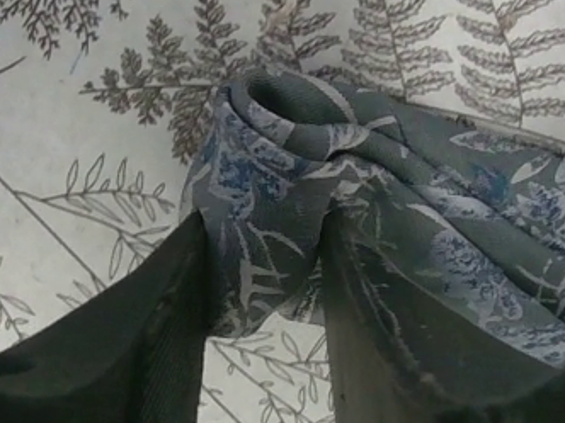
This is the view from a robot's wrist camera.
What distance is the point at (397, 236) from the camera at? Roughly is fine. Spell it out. fifteen centimetres
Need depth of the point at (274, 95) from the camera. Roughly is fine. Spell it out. fifteen centimetres
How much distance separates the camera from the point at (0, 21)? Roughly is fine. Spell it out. fourteen centimetres
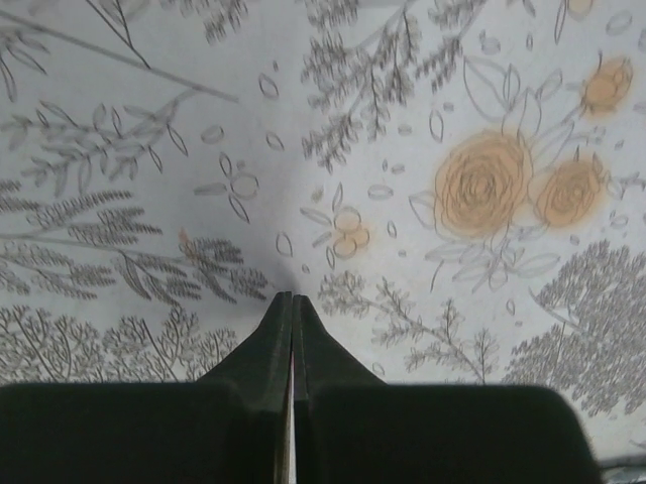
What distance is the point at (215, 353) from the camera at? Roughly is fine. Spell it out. fifteen centimetres
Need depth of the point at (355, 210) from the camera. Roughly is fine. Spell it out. fifteen centimetres
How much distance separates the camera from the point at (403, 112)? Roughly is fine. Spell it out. fourteen centimetres
